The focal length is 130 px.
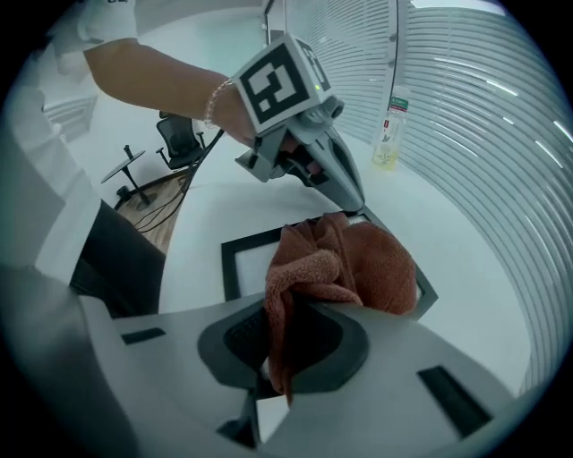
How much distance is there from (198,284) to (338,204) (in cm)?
18.3

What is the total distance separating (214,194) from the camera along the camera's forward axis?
0.22 meters

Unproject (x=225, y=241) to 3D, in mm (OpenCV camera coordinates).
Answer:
(-78, 17, 159)

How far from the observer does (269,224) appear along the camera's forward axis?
0.579 feet

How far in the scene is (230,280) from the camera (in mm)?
119

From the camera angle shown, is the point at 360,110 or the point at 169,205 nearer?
the point at 360,110

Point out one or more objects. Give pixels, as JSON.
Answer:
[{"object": "cloth", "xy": [349, 259]}]

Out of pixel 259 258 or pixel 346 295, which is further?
pixel 259 258

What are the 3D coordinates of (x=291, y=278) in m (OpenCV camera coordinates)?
(0.003, 0.035, 0.088)

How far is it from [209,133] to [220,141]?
1.46 m

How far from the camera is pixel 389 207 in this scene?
20.1 centimetres

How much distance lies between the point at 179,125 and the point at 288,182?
1.94 m

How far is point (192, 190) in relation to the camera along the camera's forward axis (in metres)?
0.24

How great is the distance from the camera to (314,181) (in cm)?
13.9

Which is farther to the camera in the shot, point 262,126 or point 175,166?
point 175,166

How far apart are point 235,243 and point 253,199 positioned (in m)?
0.09

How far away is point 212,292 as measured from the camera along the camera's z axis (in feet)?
0.39

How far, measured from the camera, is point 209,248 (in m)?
0.15
